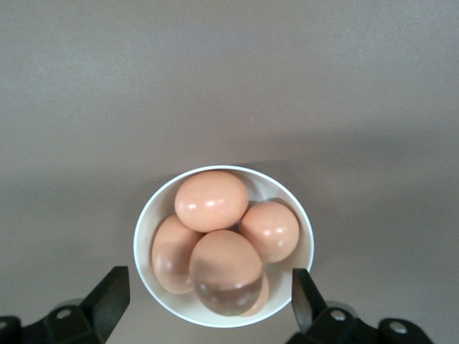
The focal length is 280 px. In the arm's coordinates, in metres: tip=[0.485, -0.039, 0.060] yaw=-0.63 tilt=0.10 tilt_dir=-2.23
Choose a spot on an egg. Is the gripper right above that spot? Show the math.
Egg: pixel (224, 270)
Spot straight below the gripper: (212, 274)
Offset right in the image ≈ 0.007 m
Offset up in the image ≈ 0.006 m
Image right, in the arm's axes = (cos(yaw), sin(yaw)) = (cos(-0.63), sin(-0.63)) = (0.808, -0.589)
Image up, in the arm's axes = (-sin(yaw), cos(yaw)) = (0.589, 0.808)
Move = offset right · image right + offset up · image up = 0.007 · (0.808, -0.589) + 0.006 · (0.589, 0.808) = (0.009, 0.001) m
Target = tip + move = (0.485, -0.039) + (0.009, 0.001) = (0.494, -0.038) m
Length of the move = √(0.009² + 0.001²) = 0.009 m
Lined up (within 0.02 m)? 0.009 < 0.02, so yes
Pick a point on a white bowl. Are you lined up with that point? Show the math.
White bowl: pixel (148, 236)
Spot straight below the gripper: (212, 274)
Offset right in the image ≈ -0.047 m
Offset up in the image ≈ 0.009 m
Image right, in the arm's axes = (cos(yaw), sin(yaw)) = (cos(-0.63), sin(-0.63)) = (0.808, -0.589)
Image up, in the arm's axes = (-sin(yaw), cos(yaw)) = (0.589, 0.808)
Move = offset right · image right + offset up · image up = -0.047 · (0.808, -0.589) + 0.009 · (0.589, 0.808) = (-0.033, 0.035) m
Target = tip + move = (0.485, -0.039) + (-0.033, 0.035) = (0.452, -0.004) m
Length of the move = √((-0.033)² + 0.035²) = 0.048 m
Lined up (within 0.02 m)? 0.048 ≥ 0.02, so no
